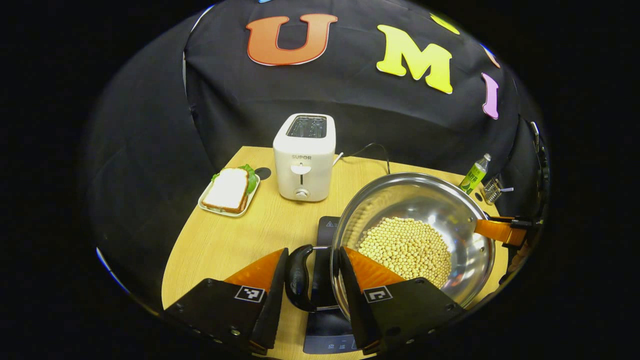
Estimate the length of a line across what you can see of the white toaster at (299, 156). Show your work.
Physical span ~ 11.0 cm
Opposite edges: (274, 155), (334, 159)
Apparent span = sqrt((334 - 274)**2 + (159 - 155)**2) = 60 px
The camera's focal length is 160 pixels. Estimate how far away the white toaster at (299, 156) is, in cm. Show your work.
Depth = focal length * physical span / apparent span = 160 * 11.0 / 60 = 29.3 cm
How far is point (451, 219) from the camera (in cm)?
20.1
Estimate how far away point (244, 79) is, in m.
0.393
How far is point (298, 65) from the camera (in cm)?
38.3
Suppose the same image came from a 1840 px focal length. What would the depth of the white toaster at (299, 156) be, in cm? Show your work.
Depth = focal length * physical span / apparent span = 1840 * 11.0 / 60 = 337.3 cm
